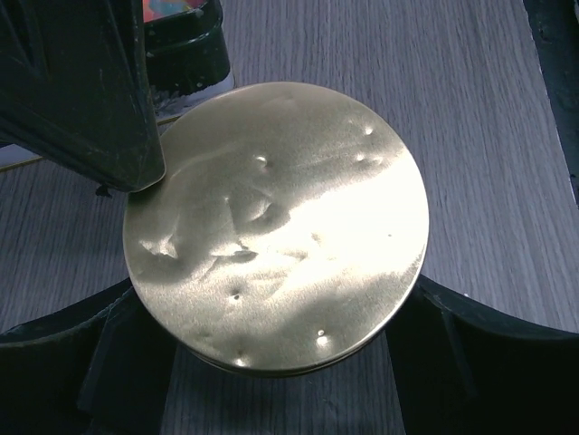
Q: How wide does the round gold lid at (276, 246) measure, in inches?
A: 3.1 inches
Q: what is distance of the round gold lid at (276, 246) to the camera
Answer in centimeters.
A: 8.9 centimeters
